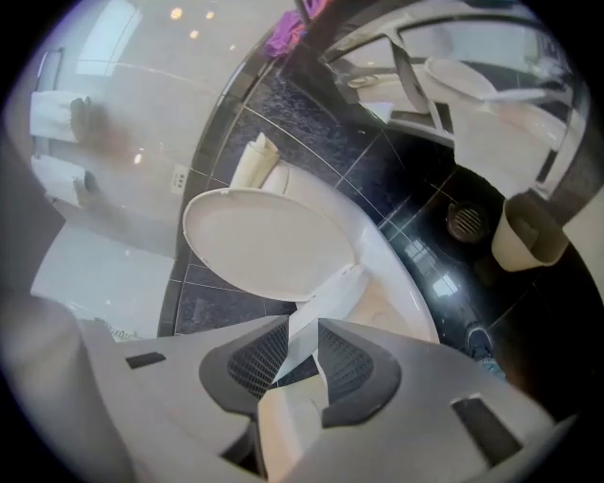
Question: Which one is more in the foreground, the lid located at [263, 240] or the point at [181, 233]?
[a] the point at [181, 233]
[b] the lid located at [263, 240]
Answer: b

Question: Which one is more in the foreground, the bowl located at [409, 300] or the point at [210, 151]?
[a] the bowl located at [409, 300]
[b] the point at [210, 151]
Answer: a

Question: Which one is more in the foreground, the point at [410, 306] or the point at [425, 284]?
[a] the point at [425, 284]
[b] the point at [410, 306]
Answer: b

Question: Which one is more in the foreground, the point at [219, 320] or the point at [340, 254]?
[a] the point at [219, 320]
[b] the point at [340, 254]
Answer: b

